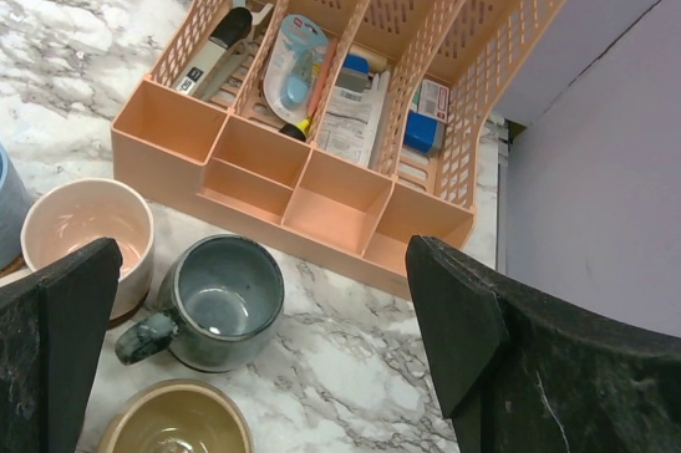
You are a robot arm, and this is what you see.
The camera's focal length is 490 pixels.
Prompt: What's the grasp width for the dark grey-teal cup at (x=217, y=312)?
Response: That'd be about 8.6 cm.

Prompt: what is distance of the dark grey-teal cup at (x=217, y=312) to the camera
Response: It's roughly 41.9 cm from the lens.

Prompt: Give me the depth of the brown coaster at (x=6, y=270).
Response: I'd estimate 39.6 cm.

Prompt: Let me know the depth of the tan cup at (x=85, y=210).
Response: Roughly 38.1 cm from the viewpoint.

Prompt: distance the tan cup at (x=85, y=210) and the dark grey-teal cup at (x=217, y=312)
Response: That's roughly 13.8 cm.

